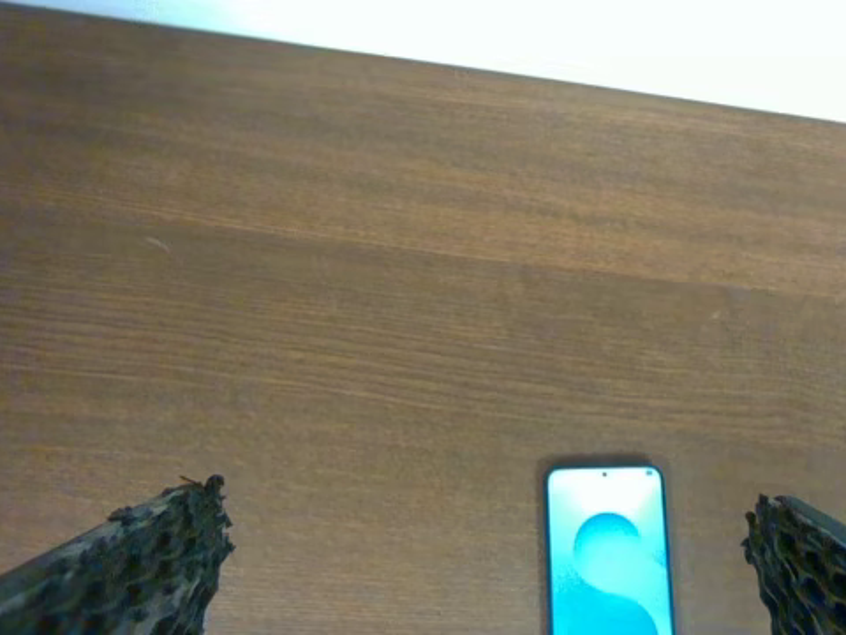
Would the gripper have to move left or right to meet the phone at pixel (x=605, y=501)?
Right, no doubt.
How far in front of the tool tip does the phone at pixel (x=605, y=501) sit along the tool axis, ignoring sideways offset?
Approx. 196 mm.
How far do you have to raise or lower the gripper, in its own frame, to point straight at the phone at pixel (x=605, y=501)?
It's 184 mm down.
